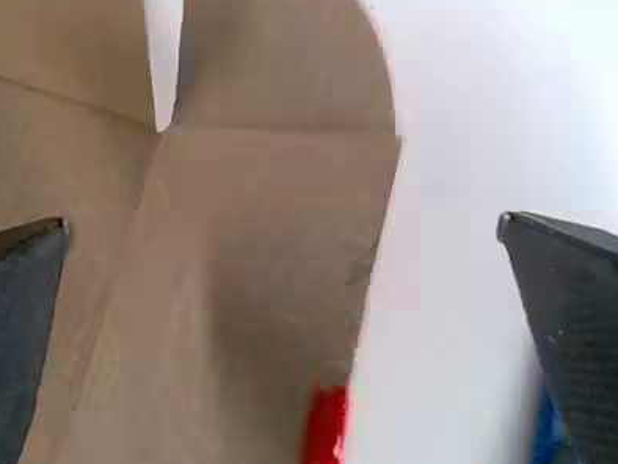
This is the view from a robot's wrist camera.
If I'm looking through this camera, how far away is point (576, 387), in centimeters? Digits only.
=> 8.4
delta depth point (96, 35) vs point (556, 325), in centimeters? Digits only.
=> 9.0
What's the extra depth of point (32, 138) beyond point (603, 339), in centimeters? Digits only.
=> 9.6
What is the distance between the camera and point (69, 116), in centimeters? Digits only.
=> 17.7
